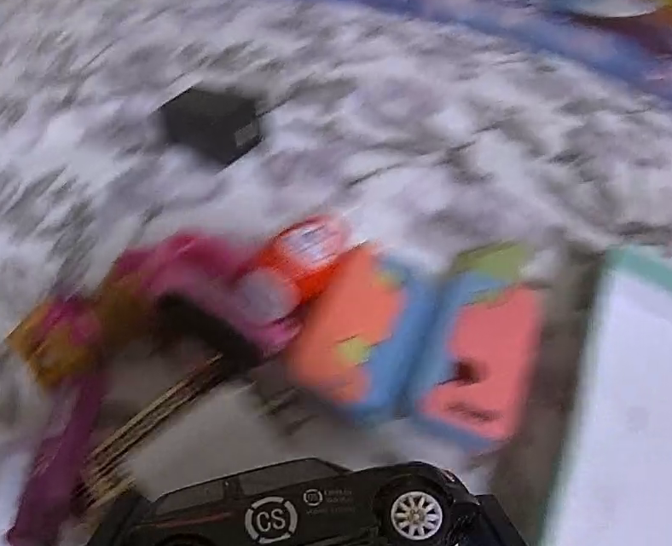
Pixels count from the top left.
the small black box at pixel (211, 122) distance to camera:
26.0 centimetres.
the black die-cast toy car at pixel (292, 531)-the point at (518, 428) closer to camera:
The black die-cast toy car at pixel (292, 531).
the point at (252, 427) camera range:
14.9 centimetres.
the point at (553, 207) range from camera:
26.8 centimetres.
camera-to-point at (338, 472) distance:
9.5 centimetres.
